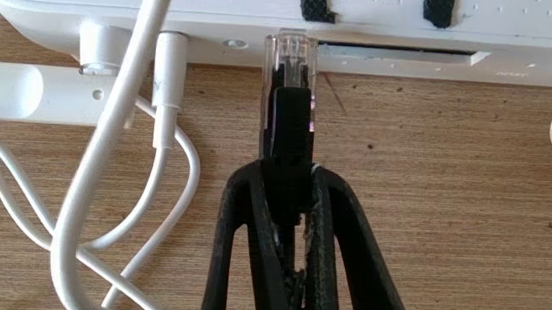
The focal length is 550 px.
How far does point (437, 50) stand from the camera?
17.0 cm

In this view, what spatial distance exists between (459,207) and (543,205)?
2.9cm

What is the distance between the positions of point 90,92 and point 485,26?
0.349 ft

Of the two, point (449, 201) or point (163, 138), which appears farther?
point (449, 201)

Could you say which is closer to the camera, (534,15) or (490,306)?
(534,15)

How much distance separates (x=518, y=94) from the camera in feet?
0.630

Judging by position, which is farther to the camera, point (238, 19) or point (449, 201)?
point (449, 201)

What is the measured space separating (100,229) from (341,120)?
86 millimetres

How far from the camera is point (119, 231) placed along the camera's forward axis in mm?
149

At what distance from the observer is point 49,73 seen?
5.78 inches

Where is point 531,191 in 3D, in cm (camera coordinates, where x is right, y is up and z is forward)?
(8.6, -1.3, 18.8)

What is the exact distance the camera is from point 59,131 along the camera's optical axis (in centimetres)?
17.3

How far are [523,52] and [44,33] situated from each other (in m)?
0.136

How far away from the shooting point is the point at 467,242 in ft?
0.601

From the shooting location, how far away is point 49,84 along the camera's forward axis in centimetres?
14.5

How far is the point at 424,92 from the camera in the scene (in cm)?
18.9

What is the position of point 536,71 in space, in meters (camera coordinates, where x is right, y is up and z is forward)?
(0.080, 0.025, 0.176)

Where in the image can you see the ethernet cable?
(287, 118)
